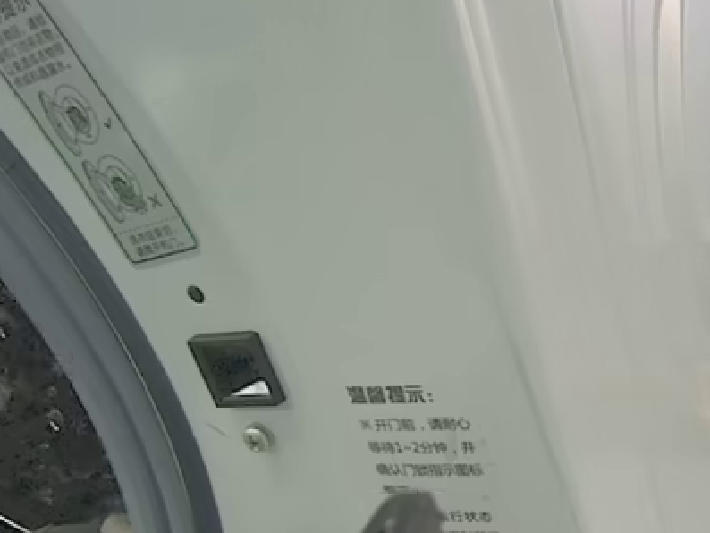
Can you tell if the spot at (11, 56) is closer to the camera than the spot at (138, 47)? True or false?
False.
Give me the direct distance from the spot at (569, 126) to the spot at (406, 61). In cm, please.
4.8 centimetres.
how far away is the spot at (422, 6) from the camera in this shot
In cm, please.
18.1 centimetres.
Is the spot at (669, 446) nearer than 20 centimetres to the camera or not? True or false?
False.
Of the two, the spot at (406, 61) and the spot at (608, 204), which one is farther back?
The spot at (608, 204).
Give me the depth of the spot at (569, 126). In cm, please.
21.3 centimetres.
